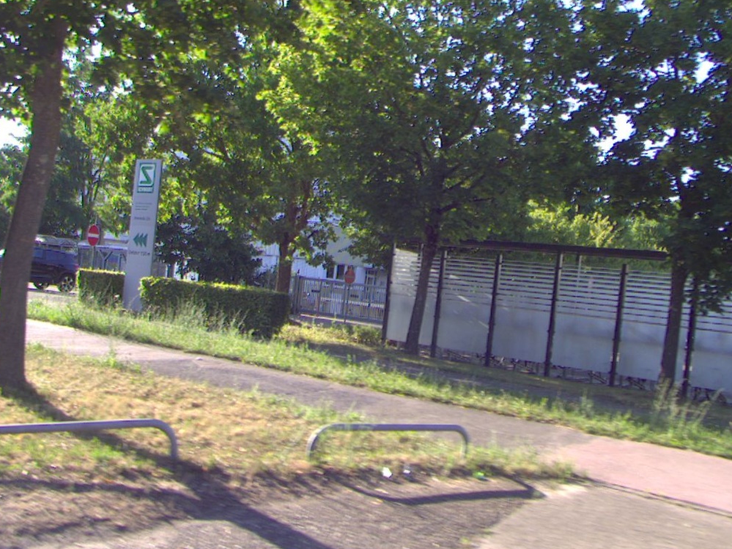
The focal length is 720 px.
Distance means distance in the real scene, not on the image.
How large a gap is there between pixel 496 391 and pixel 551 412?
1.47 metres

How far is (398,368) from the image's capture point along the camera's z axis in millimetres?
13774

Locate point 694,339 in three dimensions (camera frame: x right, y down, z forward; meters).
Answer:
(6.90, 1.33, 15.11)

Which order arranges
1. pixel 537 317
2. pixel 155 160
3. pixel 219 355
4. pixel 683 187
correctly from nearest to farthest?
pixel 219 355, pixel 683 187, pixel 537 317, pixel 155 160

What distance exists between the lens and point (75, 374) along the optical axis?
29.1 feet

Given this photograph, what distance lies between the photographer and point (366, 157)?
47.5 feet

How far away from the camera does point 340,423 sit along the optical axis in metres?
7.42

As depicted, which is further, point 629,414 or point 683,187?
point 683,187

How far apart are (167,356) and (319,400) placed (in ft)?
12.0

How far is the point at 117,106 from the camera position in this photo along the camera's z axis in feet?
65.1

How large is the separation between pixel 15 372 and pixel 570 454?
5741 millimetres

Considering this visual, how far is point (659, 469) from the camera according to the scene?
701 cm

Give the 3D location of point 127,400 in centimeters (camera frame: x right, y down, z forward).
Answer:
(-258, 132, 778)

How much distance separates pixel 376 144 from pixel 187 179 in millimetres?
8771

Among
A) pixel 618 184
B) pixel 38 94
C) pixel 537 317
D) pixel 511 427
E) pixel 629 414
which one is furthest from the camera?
pixel 537 317

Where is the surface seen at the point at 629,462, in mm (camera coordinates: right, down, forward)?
(2676, 1836, 7271)

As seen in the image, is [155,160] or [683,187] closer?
[683,187]

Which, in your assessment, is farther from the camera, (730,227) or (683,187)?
(683,187)

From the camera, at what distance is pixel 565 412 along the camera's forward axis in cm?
949

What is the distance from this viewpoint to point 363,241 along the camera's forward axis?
26.3 metres

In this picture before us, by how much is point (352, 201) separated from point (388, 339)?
4.59m

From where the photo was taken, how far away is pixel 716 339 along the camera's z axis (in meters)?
15.0

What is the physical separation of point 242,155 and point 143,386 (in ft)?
43.0
